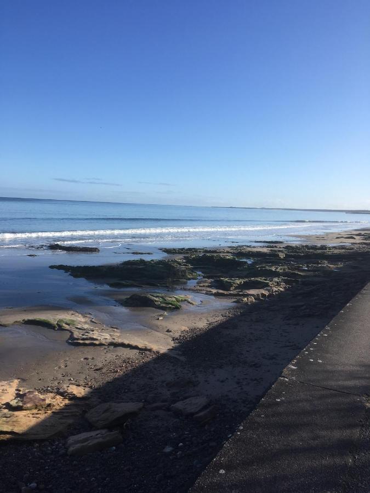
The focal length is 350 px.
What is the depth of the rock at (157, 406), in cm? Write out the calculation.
Edge pixels: (146, 407), (168, 405)
True size ~ 26.6 cm
Apparent size = sqrt((168 - 146)**2 + (407 - 405)**2) = 22 px
Depth = focal length * true size / apparent size = 350 * 26.6 / 22 = 423.2 cm
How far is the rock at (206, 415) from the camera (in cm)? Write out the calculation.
Edge pixels: (193, 419), (215, 408)
True size ~ 27.8 cm
Apparent size = sqrt((215 - 193)**2 + (419 - 408)**2) = 25 px
Depth = focal length * true size / apparent size = 350 * 27.8 / 25 = 389.2 cm
